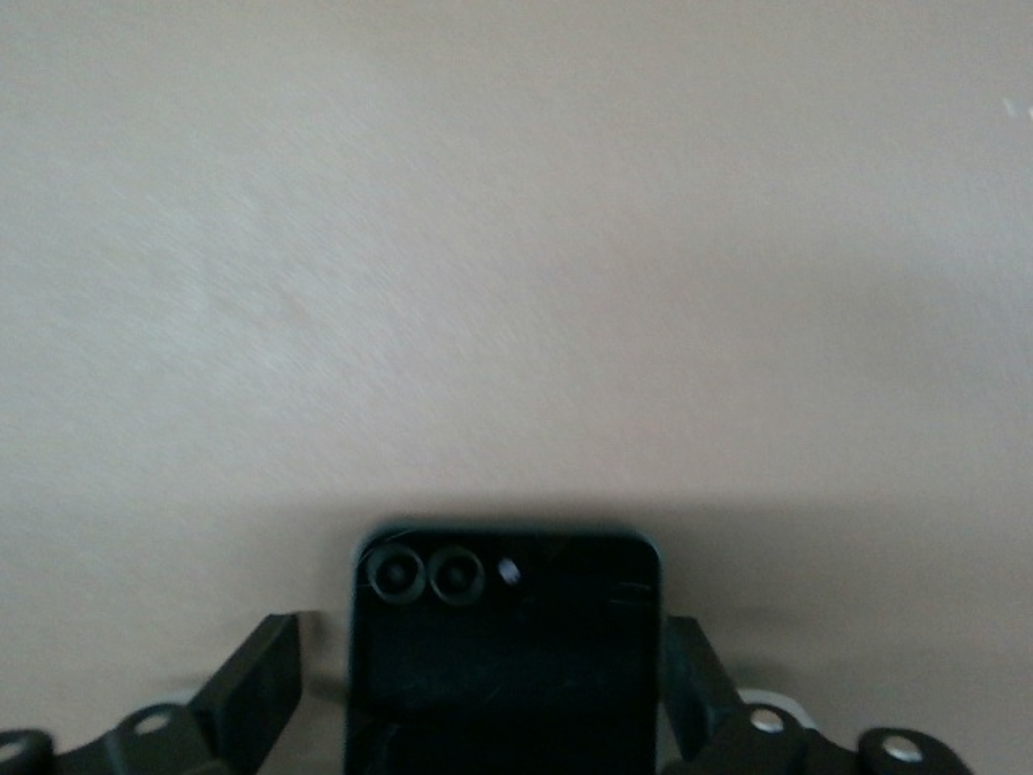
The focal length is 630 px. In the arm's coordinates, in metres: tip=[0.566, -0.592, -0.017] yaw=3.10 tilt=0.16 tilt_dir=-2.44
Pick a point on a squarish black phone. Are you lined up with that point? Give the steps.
Squarish black phone: pixel (504, 648)
Spot straight below the gripper: (482, 631)
Offset right in the image ≈ 0.004 m
Offset up in the image ≈ 0.002 m
Image right, in the arm's axes = (cos(yaw), sin(yaw)) = (cos(3.10), sin(3.10)) = (-0.999, 0.042)
Image up, in the arm's axes = (-sin(yaw), cos(yaw)) = (-0.042, -0.999)
Move = offset right × image right + offset up × image up = 0.004 × (-0.999, 0.042) + 0.002 × (-0.042, -0.999) = (-0.004, -0.002) m
New position = tip + move = (0.566, -0.592) + (-0.004, -0.002) = (0.562, -0.594) m
Distance to move = √((-0.004)² + (-0.002)²) = 0.004 m
Lined up (within 0.02 m)? 0.004 < 0.02, so yes
